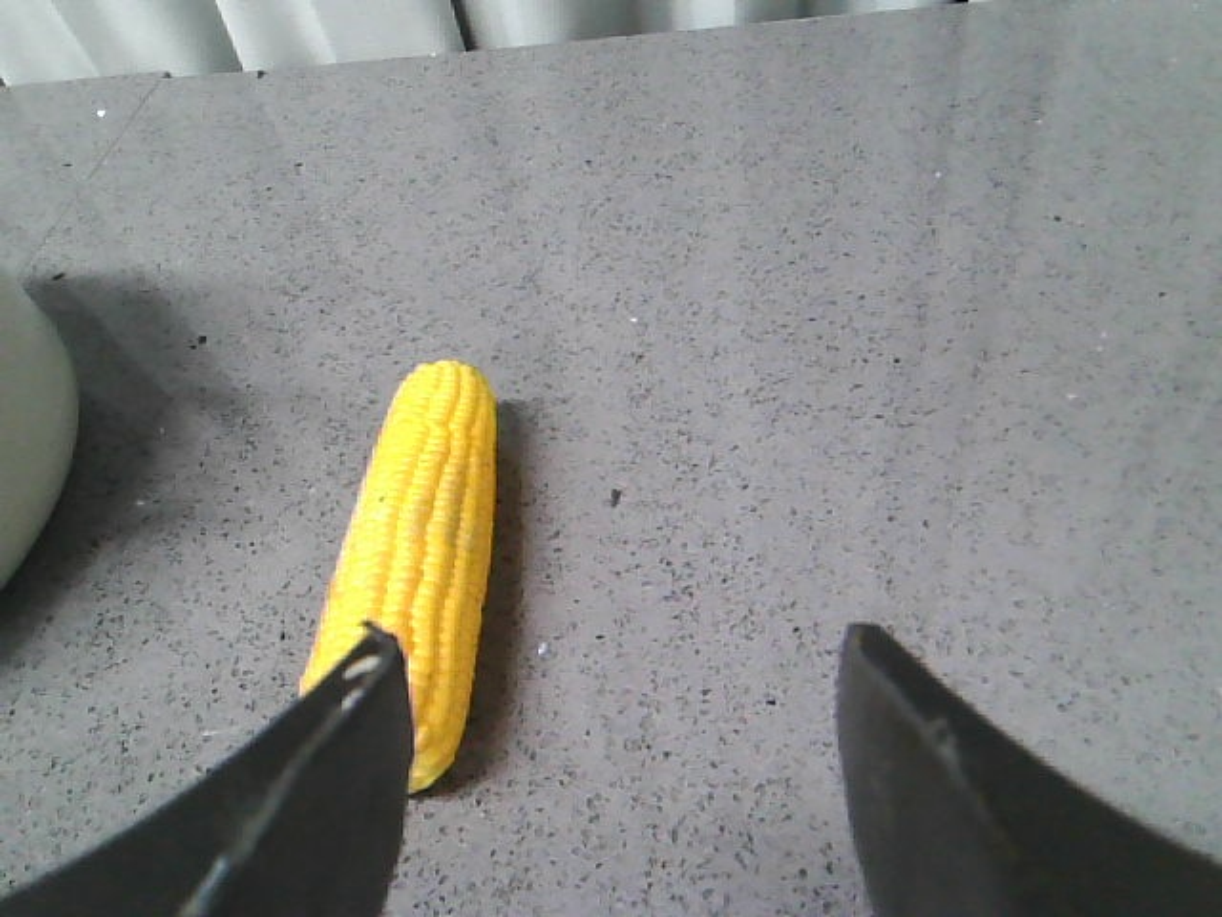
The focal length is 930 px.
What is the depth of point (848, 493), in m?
0.341
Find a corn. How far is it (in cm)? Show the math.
Location: (409, 577)
Edges: (342, 548), (484, 593)
Span in the image = √((484 - 342)² + (593 - 548)²) = 149 px
True span ≈ 4.7 cm
Distance from the camera = focal length · true span / span in the image = 930 · 4.7 / 149 = 29.3 cm
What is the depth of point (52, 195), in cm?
54.9
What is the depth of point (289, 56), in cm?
61.0
